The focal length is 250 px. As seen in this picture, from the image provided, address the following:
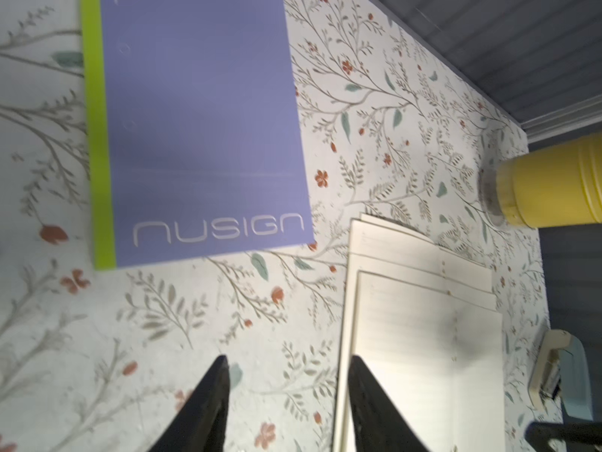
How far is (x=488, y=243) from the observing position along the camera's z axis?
0.434m

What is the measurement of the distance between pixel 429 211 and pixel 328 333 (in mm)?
215

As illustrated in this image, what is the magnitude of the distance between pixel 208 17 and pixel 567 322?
2.716ft

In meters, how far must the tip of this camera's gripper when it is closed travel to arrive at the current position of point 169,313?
0.101

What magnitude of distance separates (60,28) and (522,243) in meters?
0.702

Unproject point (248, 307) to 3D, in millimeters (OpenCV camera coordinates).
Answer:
(-40, 57, 188)

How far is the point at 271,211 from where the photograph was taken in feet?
0.680

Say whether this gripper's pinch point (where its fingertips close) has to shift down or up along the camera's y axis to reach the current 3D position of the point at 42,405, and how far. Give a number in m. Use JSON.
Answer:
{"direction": "down", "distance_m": 0.034}

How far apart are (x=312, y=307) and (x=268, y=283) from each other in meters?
0.048

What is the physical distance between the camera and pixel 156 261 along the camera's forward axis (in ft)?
0.512

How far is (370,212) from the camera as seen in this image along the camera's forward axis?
0.279 metres

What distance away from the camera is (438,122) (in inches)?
15.30

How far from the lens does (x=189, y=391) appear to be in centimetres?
15.9

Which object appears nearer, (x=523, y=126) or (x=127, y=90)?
(x=127, y=90)

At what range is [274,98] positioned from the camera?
222mm

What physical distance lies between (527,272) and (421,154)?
36.9 centimetres

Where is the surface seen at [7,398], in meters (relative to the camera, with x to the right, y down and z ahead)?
(-0.142, 0.078, 0.114)

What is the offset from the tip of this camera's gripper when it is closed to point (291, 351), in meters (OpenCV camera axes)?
(-0.003, 0.044, 0.110)

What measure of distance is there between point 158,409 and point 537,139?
887mm

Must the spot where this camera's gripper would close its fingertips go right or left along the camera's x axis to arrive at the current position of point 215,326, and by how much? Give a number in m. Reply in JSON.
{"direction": "left", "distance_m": 0.055}

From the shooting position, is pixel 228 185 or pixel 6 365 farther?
pixel 228 185

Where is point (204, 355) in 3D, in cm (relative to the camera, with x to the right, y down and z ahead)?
(-6.5, 8.1, 16.7)

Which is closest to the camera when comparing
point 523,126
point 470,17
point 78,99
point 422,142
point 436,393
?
point 78,99

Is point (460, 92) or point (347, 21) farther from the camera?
point (460, 92)

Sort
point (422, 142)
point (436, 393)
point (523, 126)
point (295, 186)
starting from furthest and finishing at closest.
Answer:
point (523, 126) → point (422, 142) → point (436, 393) → point (295, 186)

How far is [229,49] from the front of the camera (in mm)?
202

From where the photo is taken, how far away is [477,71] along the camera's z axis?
504 millimetres
